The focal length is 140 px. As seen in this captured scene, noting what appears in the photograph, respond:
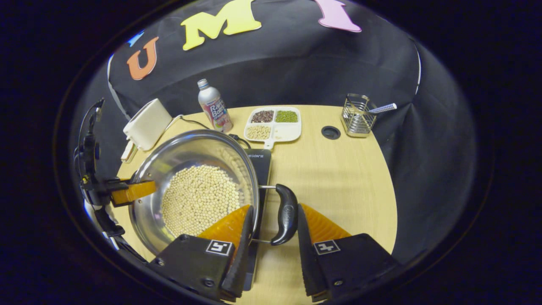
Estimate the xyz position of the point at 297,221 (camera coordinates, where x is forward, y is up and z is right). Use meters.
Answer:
(0.121, -0.075, 0.025)

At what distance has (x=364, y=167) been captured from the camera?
0.263 m

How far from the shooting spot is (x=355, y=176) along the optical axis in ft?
0.837

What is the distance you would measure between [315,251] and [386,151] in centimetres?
89.8

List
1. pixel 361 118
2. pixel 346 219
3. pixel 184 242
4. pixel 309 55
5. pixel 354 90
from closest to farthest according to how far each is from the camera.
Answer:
1. pixel 184 242
2. pixel 346 219
3. pixel 361 118
4. pixel 309 55
5. pixel 354 90

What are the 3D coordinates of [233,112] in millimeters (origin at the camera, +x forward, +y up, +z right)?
(479, 188, -145)

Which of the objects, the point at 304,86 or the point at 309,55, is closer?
the point at 309,55

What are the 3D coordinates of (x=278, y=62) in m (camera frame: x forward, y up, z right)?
(0.404, 0.408, 0.027)

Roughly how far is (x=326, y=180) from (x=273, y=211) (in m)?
0.128

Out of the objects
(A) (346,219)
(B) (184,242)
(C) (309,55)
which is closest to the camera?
(B) (184,242)

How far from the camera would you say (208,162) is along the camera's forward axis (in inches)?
10.07

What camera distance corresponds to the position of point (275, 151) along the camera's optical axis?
32.6 centimetres

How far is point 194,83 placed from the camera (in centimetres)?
49.2

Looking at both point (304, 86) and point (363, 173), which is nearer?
point (363, 173)

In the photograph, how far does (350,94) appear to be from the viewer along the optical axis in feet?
0.940

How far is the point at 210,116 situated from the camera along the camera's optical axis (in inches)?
13.80

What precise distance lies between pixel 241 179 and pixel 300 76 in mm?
495

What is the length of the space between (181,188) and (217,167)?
9.9 cm

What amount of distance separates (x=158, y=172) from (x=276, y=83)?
54.1 centimetres

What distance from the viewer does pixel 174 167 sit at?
0.819 feet

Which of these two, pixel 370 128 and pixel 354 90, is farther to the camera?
pixel 354 90

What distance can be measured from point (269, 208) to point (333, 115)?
35.8 centimetres

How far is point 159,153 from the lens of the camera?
216mm
